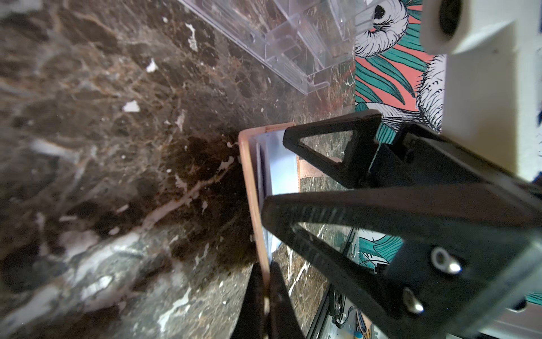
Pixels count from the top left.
camera-to-surface at (75, 158) distance: 67 mm
d(the surface at (176, 220), the surface at (236, 63)): 104 mm
camera-nearest of the surface at (110, 310) and the surface at (236, 63): the surface at (110, 310)
the surface at (152, 86) depth: 87 mm
depth to the surface at (85, 321): 70 mm
the surface at (393, 62) z distance from camera: 596 mm
viewer distance to the surface at (176, 220): 98 mm
